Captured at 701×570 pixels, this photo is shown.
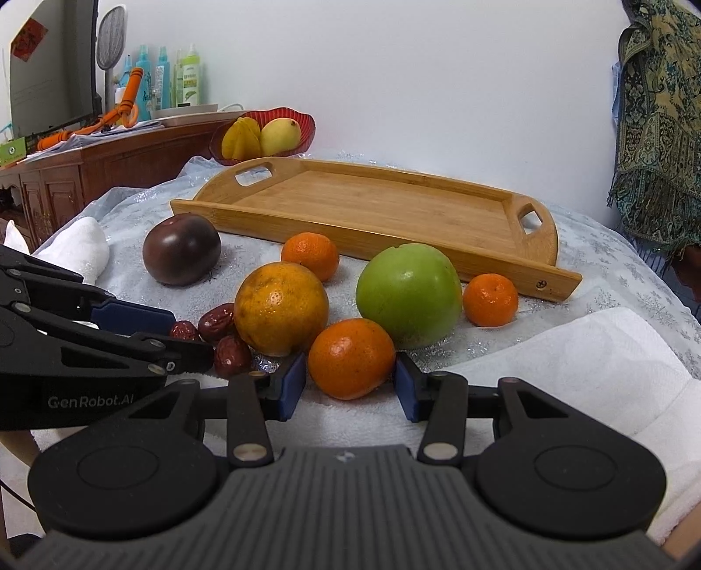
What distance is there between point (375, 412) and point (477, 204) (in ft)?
1.091

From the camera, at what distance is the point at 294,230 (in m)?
0.265

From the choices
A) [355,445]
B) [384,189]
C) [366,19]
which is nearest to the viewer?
[355,445]

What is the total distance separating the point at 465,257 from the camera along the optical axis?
0.223m

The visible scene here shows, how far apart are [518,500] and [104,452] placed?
0.078 metres

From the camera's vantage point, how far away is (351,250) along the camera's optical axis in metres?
0.256

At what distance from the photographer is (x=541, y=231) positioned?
10.24 inches

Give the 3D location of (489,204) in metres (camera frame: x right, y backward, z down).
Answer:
(0.189, -0.399, -0.100)

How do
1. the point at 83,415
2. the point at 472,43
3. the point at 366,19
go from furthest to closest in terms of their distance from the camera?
the point at 366,19, the point at 472,43, the point at 83,415

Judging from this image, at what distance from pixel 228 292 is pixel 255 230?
7.9 centimetres

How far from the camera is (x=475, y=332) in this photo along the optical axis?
0.190 m

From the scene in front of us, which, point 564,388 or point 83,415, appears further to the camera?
point 564,388

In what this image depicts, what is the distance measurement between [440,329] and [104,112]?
120.6cm

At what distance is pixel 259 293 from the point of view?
0.157 m

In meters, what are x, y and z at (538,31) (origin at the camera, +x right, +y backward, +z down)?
(0.434, -0.481, -0.565)

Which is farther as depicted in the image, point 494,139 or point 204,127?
point 494,139

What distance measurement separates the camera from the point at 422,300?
0.512 feet

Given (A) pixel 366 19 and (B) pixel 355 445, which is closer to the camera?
(B) pixel 355 445

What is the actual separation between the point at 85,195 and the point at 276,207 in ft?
1.245

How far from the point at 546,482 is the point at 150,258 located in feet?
0.839

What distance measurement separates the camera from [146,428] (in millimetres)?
57

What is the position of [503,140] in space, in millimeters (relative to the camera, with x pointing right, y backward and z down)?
(361, -643, -322)

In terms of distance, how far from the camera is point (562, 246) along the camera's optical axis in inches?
12.67
